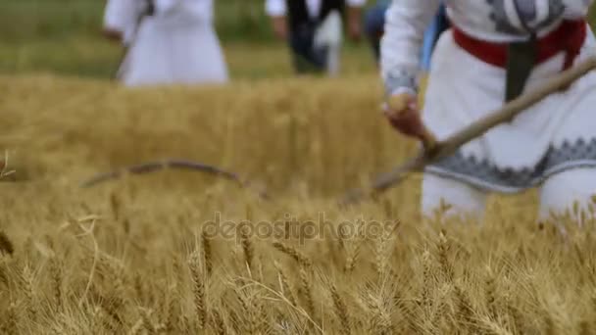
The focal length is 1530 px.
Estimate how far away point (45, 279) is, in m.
3.205
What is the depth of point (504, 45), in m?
3.727
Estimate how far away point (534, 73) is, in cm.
372.5
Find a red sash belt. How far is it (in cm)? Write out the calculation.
Position in the image: (545, 45)
Edge pixels: (460, 46), (584, 40)
Apparent size = sqrt((584 - 460)**2 + (46 - 40)**2) = 124 px
Actual size ~ 30.0 cm
Depth = focal length * actual size / apparent size = 1530 * 30.0 / 124 = 370.2 cm
